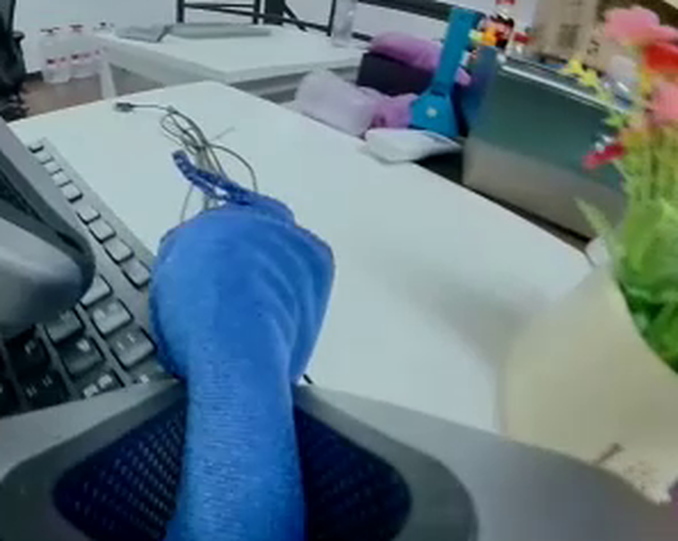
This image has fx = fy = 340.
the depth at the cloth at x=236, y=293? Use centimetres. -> 10.3
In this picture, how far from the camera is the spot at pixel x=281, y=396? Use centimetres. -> 9.1
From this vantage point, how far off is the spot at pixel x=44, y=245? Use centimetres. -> 6.6
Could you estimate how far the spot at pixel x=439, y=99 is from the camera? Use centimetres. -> 44.8
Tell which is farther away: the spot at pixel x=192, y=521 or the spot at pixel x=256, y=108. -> spot at pixel x=256, y=108
